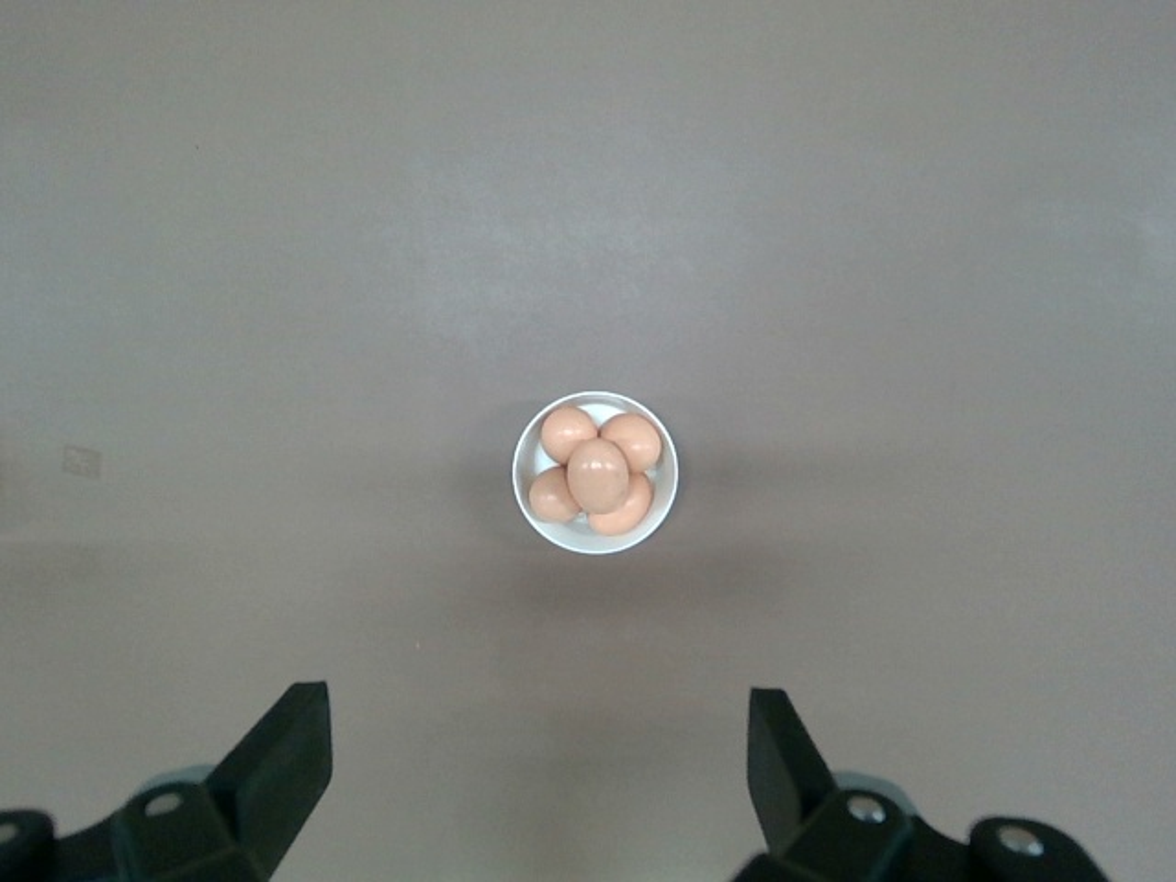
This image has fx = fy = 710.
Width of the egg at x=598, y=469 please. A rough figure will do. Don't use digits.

forty-two millimetres

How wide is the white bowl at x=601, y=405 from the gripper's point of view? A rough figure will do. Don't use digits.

one hundred nineteen millimetres

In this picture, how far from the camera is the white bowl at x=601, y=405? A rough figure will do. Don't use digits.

five hundred thirty-nine millimetres

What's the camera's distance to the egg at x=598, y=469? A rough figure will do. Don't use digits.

four hundred ninety-five millimetres

